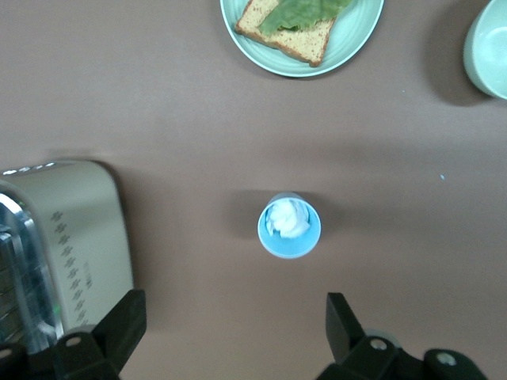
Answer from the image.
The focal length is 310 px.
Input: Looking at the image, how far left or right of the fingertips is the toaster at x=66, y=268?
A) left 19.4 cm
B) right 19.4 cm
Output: A
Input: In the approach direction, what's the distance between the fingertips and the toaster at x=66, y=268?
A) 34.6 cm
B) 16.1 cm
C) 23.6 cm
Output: B
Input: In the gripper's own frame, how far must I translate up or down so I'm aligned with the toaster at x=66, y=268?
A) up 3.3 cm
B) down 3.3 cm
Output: B
